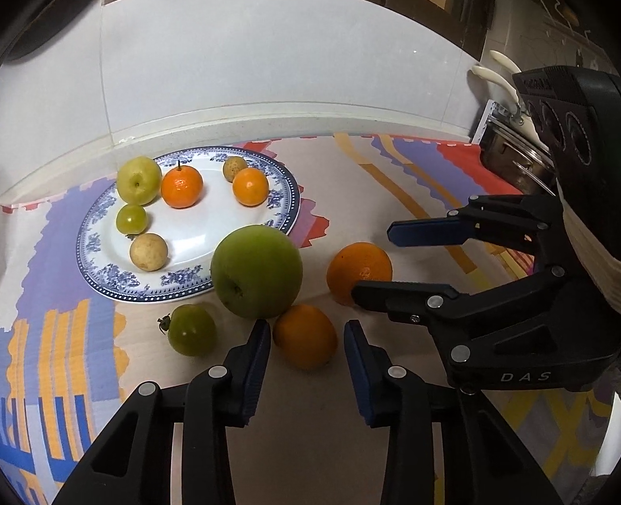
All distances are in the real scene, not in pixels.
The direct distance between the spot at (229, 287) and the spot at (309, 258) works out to 0.08 m.
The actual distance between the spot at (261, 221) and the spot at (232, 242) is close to 0.08 m.
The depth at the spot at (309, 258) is 0.18 m.
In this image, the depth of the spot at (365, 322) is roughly 0.15 m.
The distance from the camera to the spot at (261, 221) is 0.19 m.
